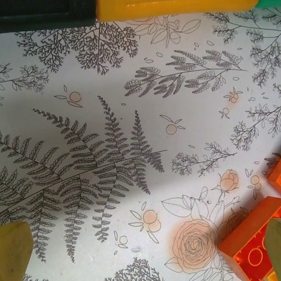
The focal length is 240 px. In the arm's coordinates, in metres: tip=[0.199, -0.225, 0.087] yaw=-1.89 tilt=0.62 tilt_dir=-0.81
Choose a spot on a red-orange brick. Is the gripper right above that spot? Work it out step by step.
Red-orange brick: at (253, 244)
Spot straight below the gripper: (113, 203)
Error right in the image ≈ 0.098 m
Error up in the image ≈ -0.033 m
Image right, in the arm's axes = (cos(yaw), sin(yaw)) = (cos(-1.89), sin(-1.89)) = (-0.314, -0.949)
Image up, in the arm's axes = (-sin(yaw), cos(yaw)) = (0.949, -0.314)
Move = error right × image right + error up × image up = 0.098 × (-0.314, -0.949) + (-0.033) × (0.949, -0.314) = (-0.062, -0.083) m
Goal = tip + move = (0.199, -0.225) + (-0.062, -0.083) = (0.137, -0.308) m
Length of the move = √((-0.062)² + (-0.083)²) = 0.104 m
Lined up (within 0.02 m)? 0.104 ≥ 0.02, so no
